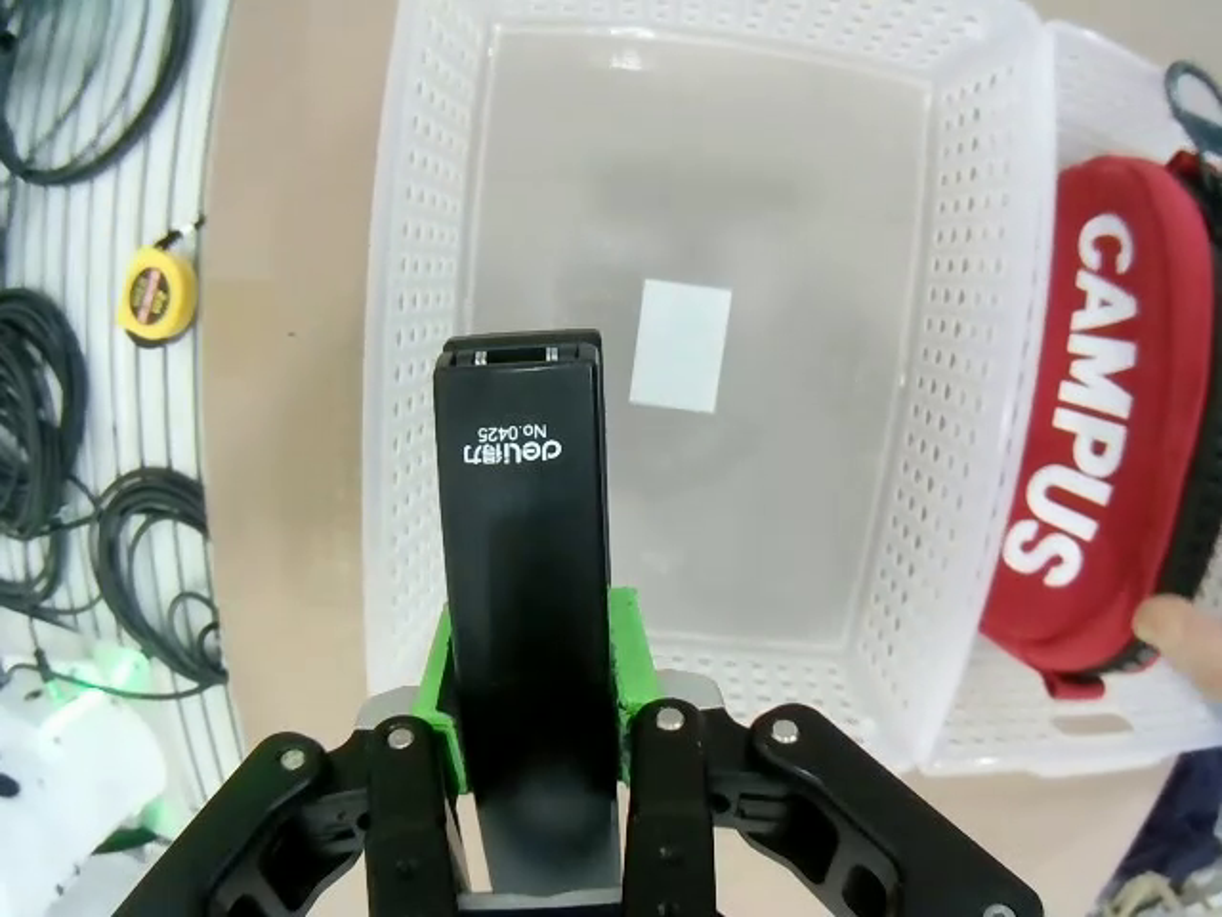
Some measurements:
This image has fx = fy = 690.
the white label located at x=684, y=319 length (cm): 5.0
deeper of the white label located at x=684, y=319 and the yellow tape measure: yellow tape measure
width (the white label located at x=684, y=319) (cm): 3.5
